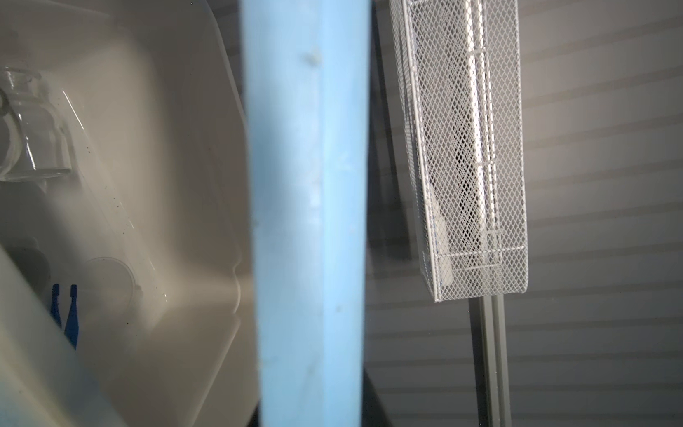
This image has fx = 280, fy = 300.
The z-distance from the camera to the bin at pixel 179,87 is 26.3 cm.
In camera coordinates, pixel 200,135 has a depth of 29.1 cm.
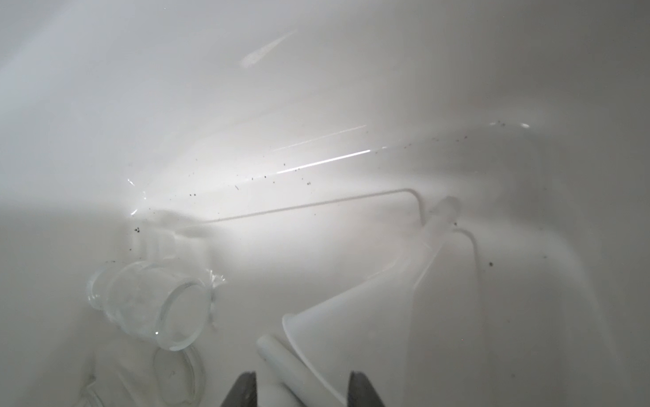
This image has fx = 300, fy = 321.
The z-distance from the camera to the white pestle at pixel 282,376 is 17.2 cm.
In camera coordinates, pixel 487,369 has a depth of 13.1 cm.
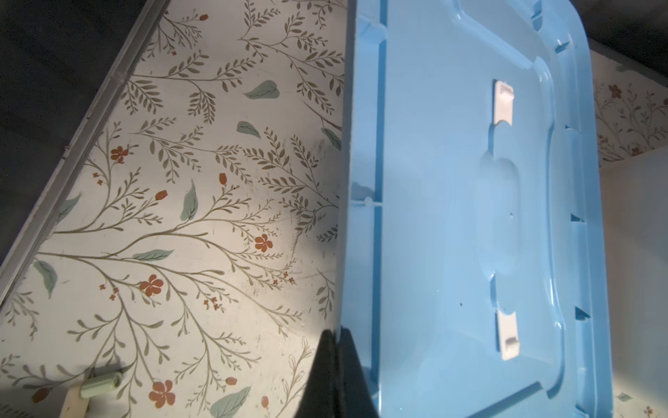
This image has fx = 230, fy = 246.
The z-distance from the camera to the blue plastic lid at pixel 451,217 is 12.8 cm.
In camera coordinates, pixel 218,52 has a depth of 22.4 cm.
